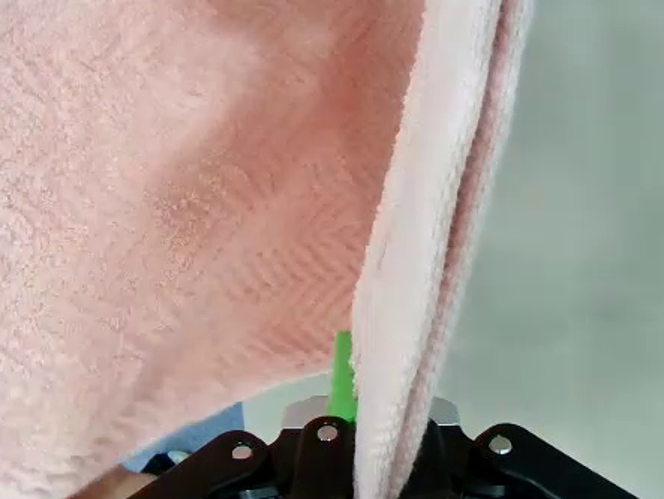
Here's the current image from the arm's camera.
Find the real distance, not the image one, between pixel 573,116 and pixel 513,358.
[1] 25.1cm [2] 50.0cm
1
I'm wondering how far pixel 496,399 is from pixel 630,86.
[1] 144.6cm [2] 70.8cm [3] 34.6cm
3
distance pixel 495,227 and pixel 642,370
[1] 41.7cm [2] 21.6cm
2
